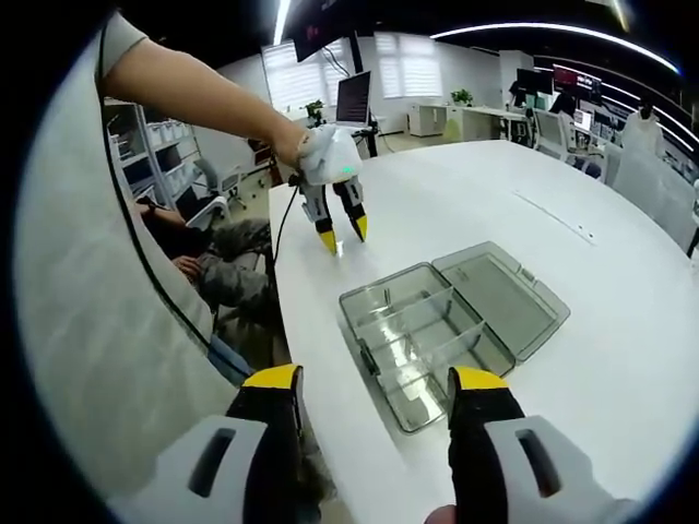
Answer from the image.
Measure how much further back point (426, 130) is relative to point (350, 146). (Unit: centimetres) About 370.7 centimeters
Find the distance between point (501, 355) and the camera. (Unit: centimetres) About 17.9 centimeters
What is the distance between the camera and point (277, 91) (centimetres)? About 297.9 centimeters
